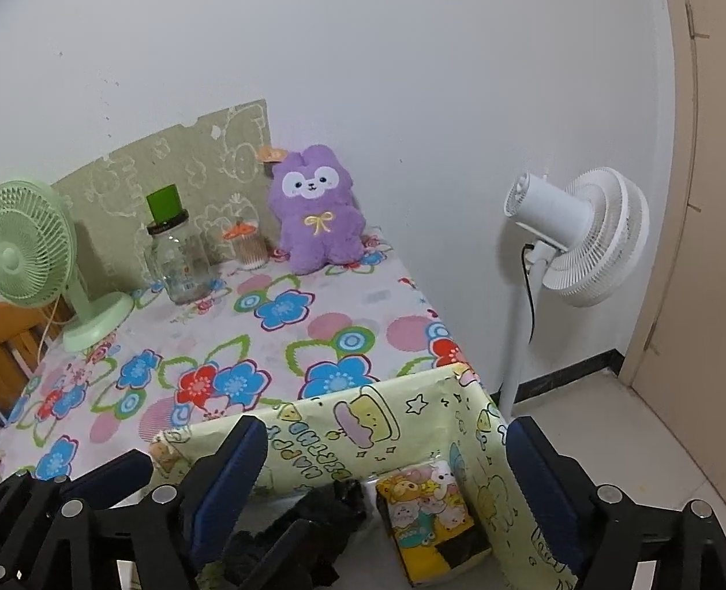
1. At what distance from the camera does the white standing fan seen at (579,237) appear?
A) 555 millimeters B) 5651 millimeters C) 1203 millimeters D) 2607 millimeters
A) 555 millimeters
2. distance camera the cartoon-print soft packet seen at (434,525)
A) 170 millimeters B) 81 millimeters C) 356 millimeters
A) 170 millimeters
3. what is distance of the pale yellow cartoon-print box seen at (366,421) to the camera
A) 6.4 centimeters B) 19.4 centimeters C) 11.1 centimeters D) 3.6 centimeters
B) 19.4 centimeters
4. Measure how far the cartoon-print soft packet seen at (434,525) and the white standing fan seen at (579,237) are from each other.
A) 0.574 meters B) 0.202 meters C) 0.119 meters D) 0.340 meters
A) 0.574 meters
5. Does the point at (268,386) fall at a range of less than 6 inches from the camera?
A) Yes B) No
B) No
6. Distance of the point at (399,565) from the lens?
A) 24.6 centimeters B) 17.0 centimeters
B) 17.0 centimeters
